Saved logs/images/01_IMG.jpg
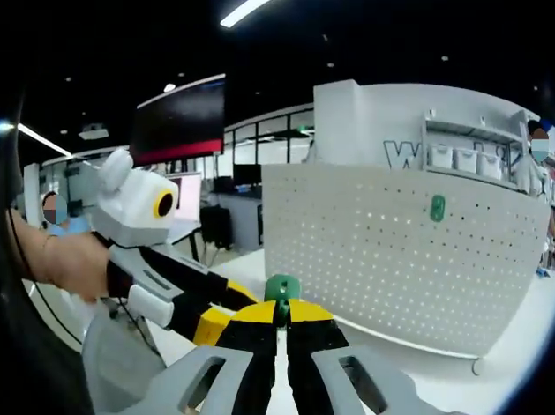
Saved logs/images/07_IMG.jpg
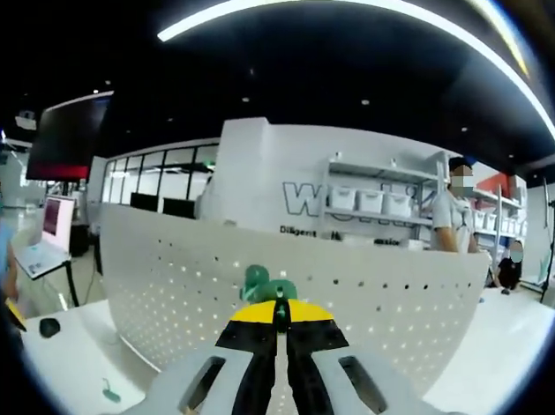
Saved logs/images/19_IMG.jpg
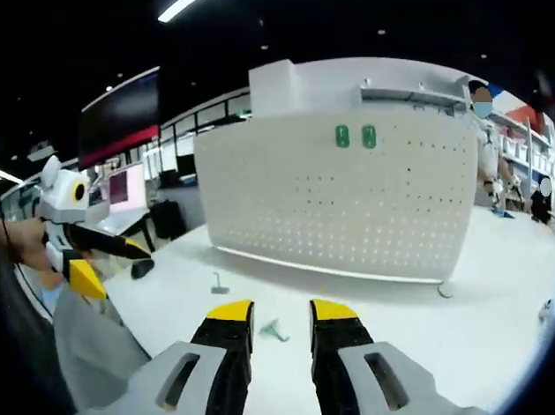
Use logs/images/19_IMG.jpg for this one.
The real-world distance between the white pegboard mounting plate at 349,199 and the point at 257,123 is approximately 26 centimetres.
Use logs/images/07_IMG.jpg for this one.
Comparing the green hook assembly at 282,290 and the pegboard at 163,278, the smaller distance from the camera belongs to the green hook assembly.
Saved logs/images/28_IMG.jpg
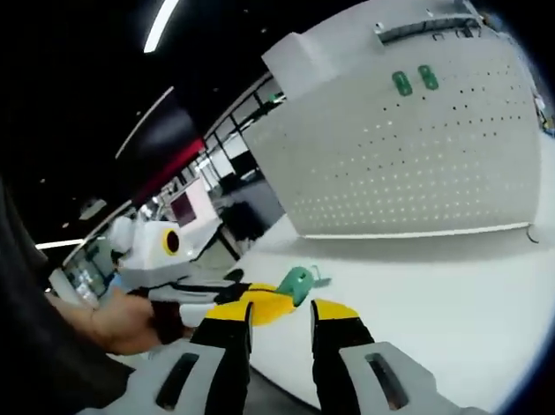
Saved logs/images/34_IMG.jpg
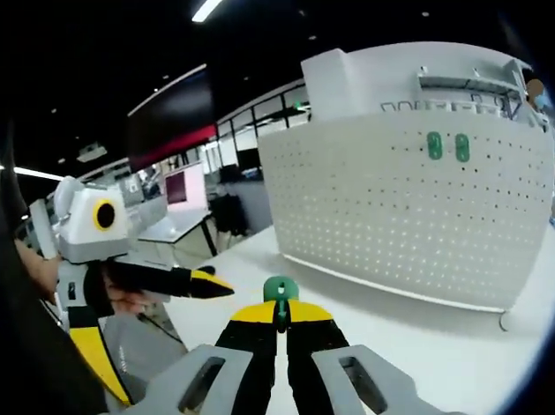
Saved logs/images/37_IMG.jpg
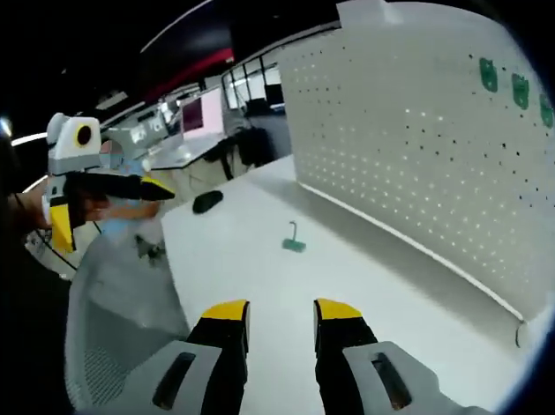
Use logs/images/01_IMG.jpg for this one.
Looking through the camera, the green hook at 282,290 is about 12 centimetres away.
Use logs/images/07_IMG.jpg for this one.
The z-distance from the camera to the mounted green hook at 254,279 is 18 centimetres.
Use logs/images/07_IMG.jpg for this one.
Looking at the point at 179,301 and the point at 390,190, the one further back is the point at 390,190.
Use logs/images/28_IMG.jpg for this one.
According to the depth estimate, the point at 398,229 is 36 centimetres from the camera.
